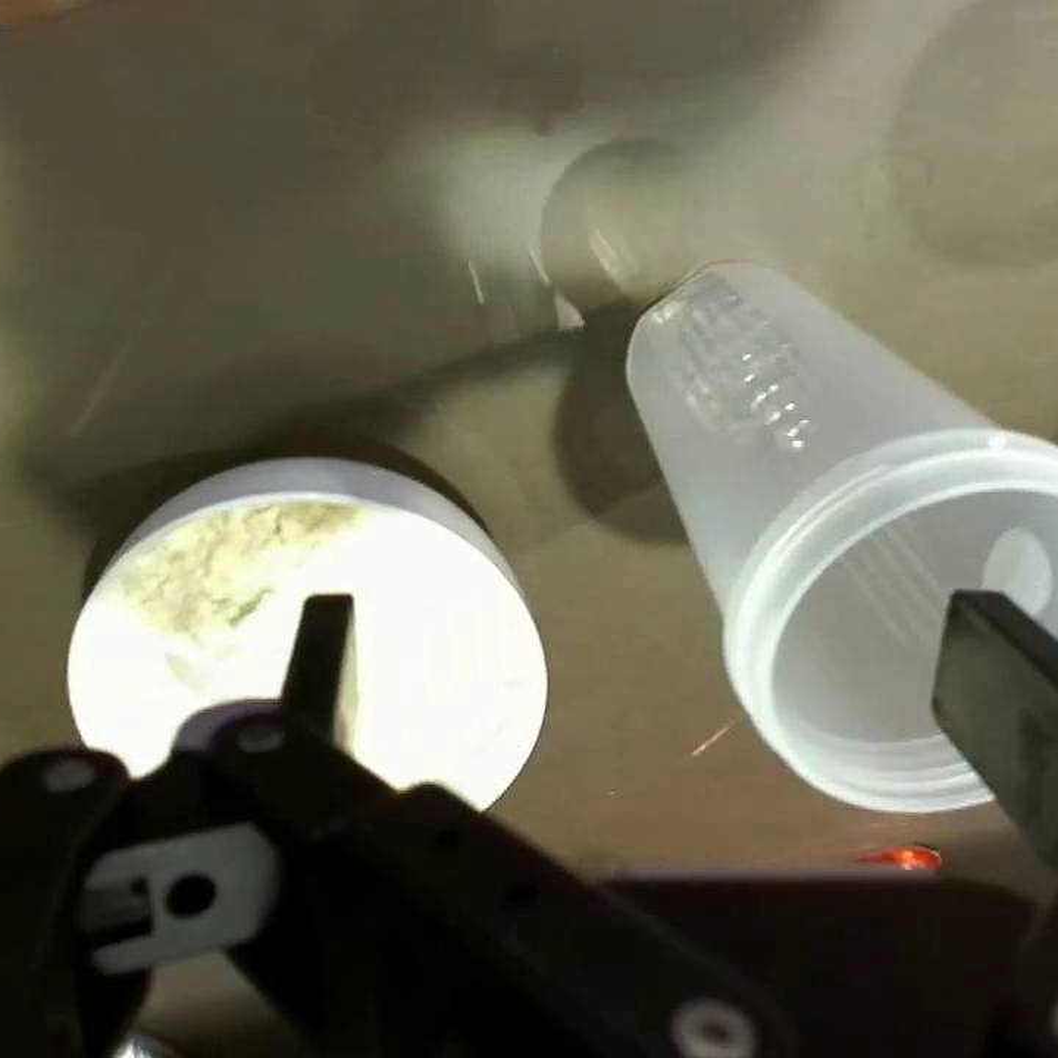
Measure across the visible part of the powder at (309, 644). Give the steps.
Actual span ≈ 15.8 cm
Opposite edges: (78, 623), (544, 667)
Apparent span = sqrt((544 - 78)^2 + (667 - 623)^2) = 468 px
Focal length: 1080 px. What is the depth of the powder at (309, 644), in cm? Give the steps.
Distance = focal length * actual span / apparent span = 1080 * 15.8 / 468 = 36.5 cm
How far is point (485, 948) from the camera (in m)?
0.079
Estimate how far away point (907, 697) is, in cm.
27.8
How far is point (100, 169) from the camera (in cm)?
34.9
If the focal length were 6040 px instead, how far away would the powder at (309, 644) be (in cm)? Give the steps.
Distance = focal length * actual span / apparent span = 6040 * 15.8 / 468 = 203.9 cm
